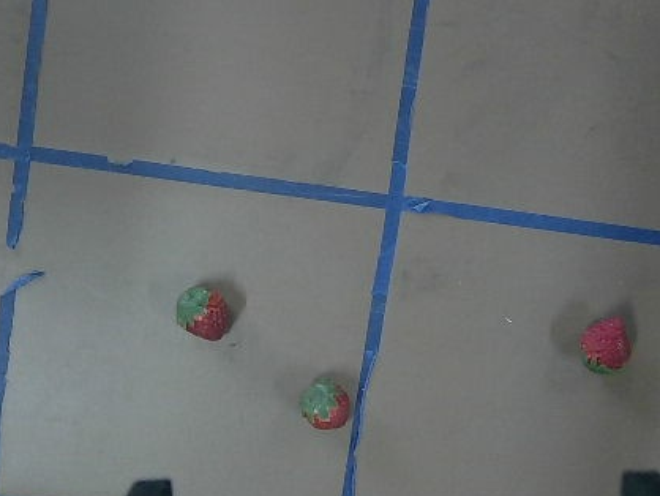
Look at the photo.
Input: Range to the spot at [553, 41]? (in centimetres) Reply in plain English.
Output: Looking through the camera, the spot at [553, 41] is about 47.2 cm away.
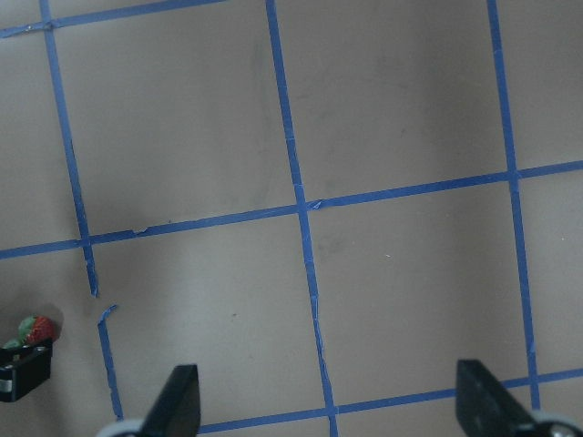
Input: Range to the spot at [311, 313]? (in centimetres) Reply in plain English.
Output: Looking through the camera, the spot at [311, 313] is about 47.8 cm away.
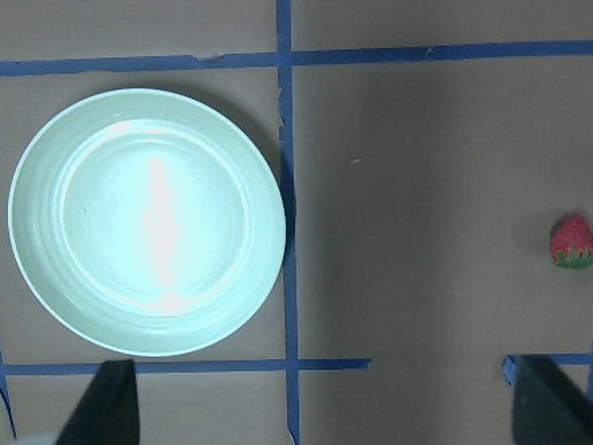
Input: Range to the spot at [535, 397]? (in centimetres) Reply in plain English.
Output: Looking through the camera, the spot at [535, 397] is about 13.5 cm away.
